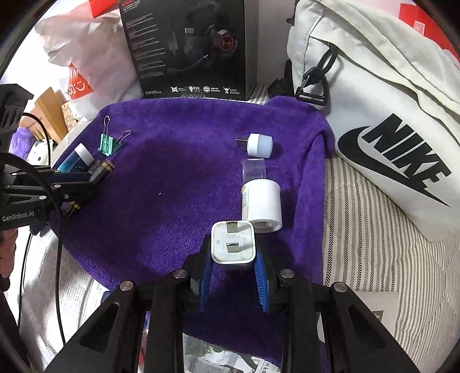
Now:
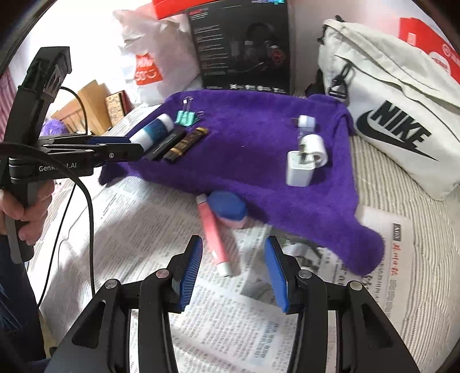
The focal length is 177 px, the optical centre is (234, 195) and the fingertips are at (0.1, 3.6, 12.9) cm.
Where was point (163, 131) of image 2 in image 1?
[81, 166]
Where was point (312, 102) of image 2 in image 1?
[272, 110]
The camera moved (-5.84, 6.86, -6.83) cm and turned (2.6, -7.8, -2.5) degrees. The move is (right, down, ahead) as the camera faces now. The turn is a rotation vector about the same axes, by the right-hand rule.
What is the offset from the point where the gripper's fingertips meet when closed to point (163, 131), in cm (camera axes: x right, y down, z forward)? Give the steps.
Same point in image 1: (81, 166)
Lens distortion: too large to triangulate
Depth ≈ 26.2 cm
Right of the camera ≈ -11.7 cm
Down from the camera ≈ -10.7 cm
From the fingertips = (right, down, depth) - fingertips = (-11.7, -10.7, 26.2) - (0.1, 3.6, 12.9) = (-11.8, -14.3, 13.3) cm
Between the fingers? no
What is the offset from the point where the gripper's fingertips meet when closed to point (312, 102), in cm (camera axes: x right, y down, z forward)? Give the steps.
Same point in image 1: (272, 110)
Lens distortion: too large to triangulate
Depth ≈ 23.6 cm
Right of the camera ≈ 12.7 cm
Down from the camera ≈ -15.0 cm
From the fingertips = (right, down, depth) - fingertips = (12.7, -15.0, 23.6) - (0.1, 3.6, 12.9) = (12.6, -18.6, 10.7) cm
Between the fingers? no
